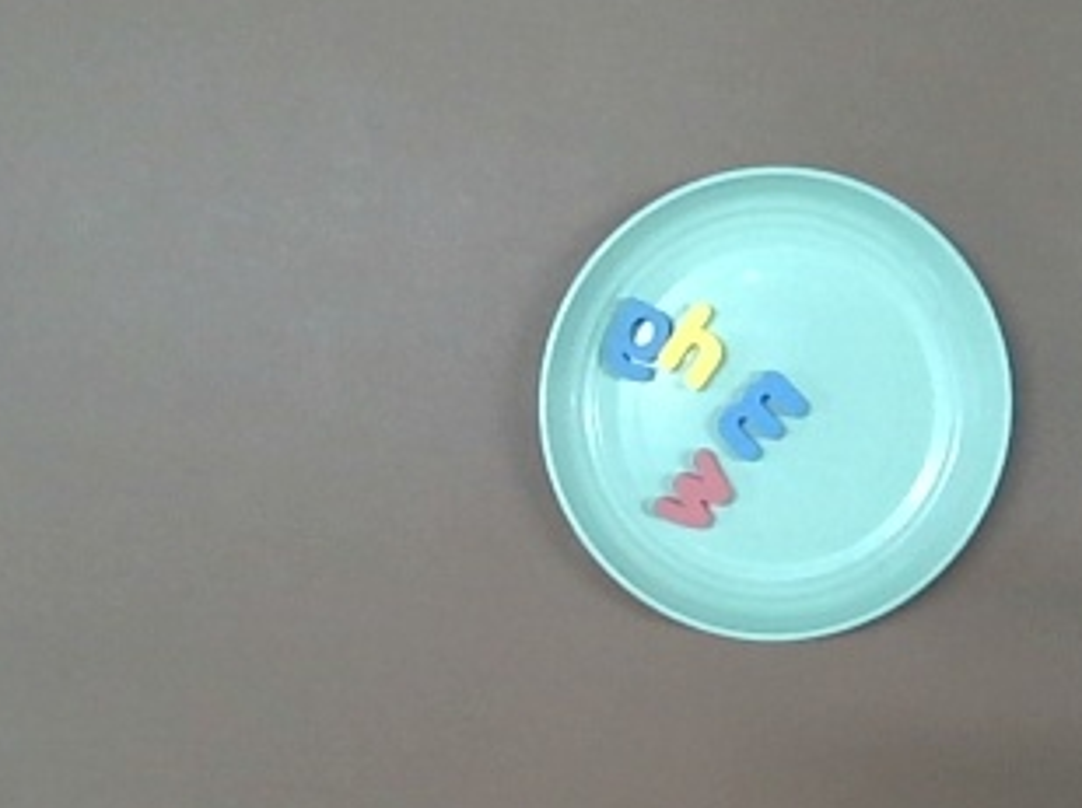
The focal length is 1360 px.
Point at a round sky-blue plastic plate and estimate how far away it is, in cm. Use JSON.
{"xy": [845, 410], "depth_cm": 59.3}
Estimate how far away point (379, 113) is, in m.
0.590
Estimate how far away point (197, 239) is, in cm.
60.0
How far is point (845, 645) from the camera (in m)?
0.611
